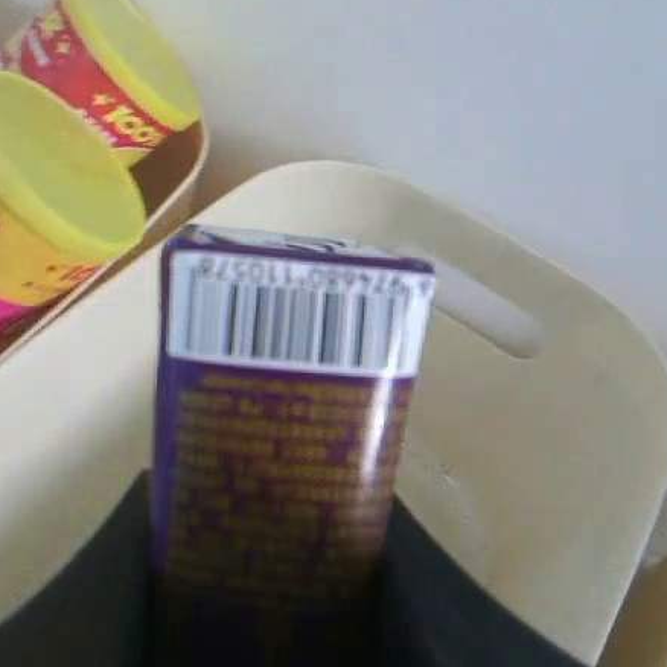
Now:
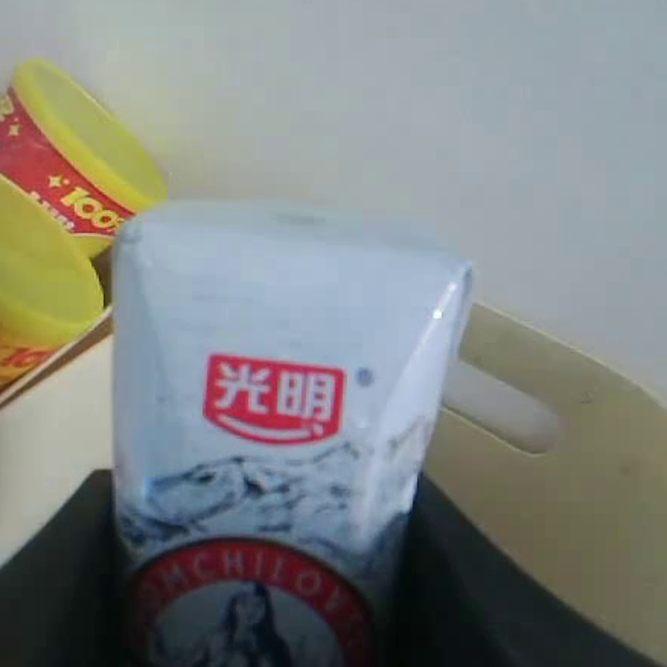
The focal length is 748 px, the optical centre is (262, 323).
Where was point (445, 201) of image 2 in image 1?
[463, 129]
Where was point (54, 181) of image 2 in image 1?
[99, 100]
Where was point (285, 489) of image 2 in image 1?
moved
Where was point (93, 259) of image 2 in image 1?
[132, 168]
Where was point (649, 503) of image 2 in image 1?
[614, 411]
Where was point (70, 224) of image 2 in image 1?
[113, 139]
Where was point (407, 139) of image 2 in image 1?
[432, 68]
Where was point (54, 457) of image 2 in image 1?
[103, 355]
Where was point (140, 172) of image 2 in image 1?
[175, 85]
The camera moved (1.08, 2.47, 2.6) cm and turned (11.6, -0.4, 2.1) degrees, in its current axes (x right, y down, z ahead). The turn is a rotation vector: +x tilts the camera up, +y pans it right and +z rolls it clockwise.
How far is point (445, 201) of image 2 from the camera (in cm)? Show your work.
In image 1: (463, 129)
Lens distortion: small
With the camera's turn undone = (463, 129) rotated by (-11.6, 0.4, -2.1) degrees = (458, 277)
Parallax in y = 277 − 201 = 76 px
Pixels from centre = 277 − 323 = -46 px
Depth = (focal length × move down − pixels from centre × move ahead) ÷ parallax = (748 × 2.47 − (-46) × 2.6) ÷ 76 = (1847.56 − (-119.6)) ÷ 76 = 1967.16 ÷ 76 = 25.9 cm
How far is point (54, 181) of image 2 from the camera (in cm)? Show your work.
In image 1: (99, 100)
Lens distortion: small
With the camera's turn undone = (99, 100) rotated by (-11.6, 0.4, -2.1) degrees = (105, 263)
Parallax in y = 263 − 181 = 82 px
Pixels from centre = 263 − 323 = -60 px
Depth = (focal length × move down − pixels from centre × move ahead) ÷ parallax = (748 × 2.47 − (-60) × 2.6) ÷ 82 = (1847.56 − (-156)) ÷ 82 = 2003.56 ÷ 82 = 24.4 cm
